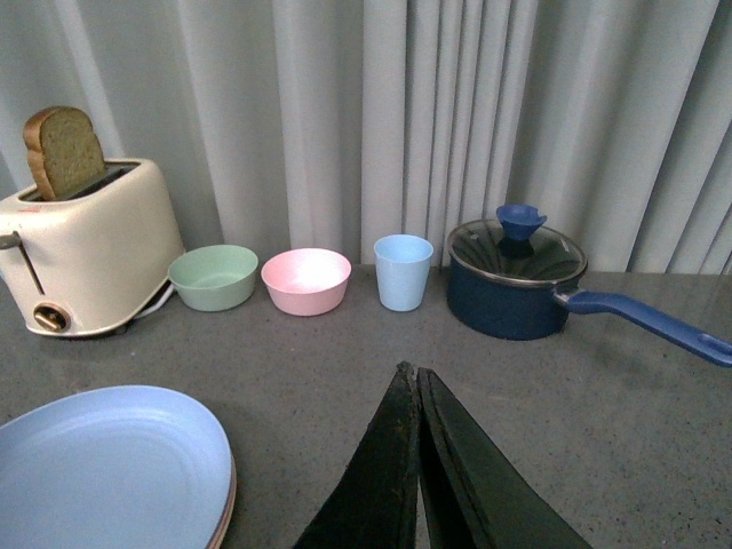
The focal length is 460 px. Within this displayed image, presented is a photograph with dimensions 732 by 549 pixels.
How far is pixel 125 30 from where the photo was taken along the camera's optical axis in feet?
1.803

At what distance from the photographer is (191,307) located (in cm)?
59.3

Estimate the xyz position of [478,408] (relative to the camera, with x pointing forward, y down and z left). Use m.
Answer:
(0.454, 0.129, -0.112)

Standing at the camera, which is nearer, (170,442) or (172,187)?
(170,442)

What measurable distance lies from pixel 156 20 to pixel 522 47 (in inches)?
17.36

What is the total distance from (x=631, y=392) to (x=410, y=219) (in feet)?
1.149

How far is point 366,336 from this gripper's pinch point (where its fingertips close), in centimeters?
45.4

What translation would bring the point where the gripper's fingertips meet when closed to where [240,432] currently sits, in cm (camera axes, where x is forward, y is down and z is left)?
(32.4, 12.1, 12.5)

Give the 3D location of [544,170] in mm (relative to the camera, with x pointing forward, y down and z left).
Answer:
(627, -151, -247)

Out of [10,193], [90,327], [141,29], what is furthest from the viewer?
[10,193]

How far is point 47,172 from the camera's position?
19.71 inches

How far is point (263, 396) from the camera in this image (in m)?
0.465

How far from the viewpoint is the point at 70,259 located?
47.6 centimetres

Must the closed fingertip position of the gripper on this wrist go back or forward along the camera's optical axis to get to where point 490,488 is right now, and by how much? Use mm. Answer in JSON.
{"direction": "back", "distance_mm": 36}

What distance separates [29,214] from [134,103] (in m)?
0.215

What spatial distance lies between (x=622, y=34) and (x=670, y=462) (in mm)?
469

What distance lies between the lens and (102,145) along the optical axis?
24.34 inches

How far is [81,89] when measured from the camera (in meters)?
0.584

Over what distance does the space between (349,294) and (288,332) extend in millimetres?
112

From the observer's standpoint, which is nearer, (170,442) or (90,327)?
(170,442)

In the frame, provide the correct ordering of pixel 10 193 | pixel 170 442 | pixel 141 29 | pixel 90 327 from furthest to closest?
1. pixel 10 193
2. pixel 141 29
3. pixel 90 327
4. pixel 170 442

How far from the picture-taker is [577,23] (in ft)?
1.718

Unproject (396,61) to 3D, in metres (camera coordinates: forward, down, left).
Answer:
(0.525, -0.253, -0.035)

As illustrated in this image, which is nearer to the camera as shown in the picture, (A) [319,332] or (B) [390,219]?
(A) [319,332]

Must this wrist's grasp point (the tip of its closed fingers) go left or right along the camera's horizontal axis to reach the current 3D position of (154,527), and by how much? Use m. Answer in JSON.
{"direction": "left", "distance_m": 0.164}

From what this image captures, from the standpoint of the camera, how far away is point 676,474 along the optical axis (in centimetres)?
39.0

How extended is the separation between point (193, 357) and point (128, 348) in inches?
3.23
